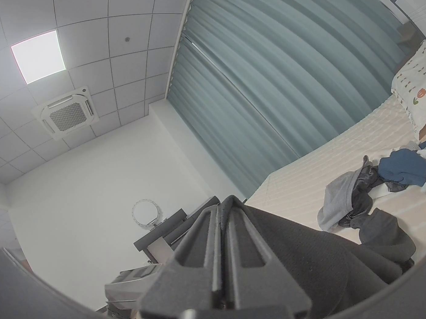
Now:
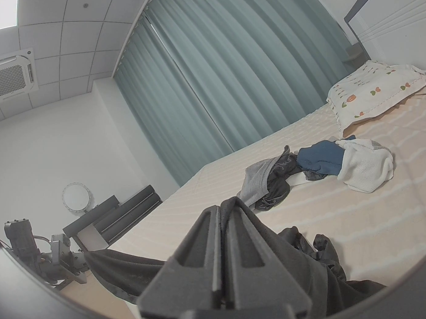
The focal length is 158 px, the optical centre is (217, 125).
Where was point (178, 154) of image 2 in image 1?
[241, 164]
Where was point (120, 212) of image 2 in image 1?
[188, 224]
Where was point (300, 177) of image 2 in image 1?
[382, 189]
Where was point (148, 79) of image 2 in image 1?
[201, 96]
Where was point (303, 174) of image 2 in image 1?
[385, 185]
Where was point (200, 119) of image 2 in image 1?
[259, 128]
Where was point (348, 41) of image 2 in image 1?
[398, 20]
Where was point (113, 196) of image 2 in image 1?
[181, 210]
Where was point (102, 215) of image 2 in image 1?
[170, 228]
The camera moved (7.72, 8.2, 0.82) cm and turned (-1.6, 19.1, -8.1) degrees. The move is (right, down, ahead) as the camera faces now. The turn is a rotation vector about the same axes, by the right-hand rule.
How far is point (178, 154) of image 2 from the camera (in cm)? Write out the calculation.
In image 1: (241, 164)
Lens distortion: small
Corrected for the turn = (241, 164) rotated by (1.6, -19.1, 8.1) degrees = (183, 159)
Shift in x = 183 − 178 = 5 px, too small to triangulate
Depth by eye ≈ 261.5 cm
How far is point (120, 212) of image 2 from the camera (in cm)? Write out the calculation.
In image 1: (188, 224)
Lens distortion: too large to triangulate
Depth by eye ≈ 206.6 cm
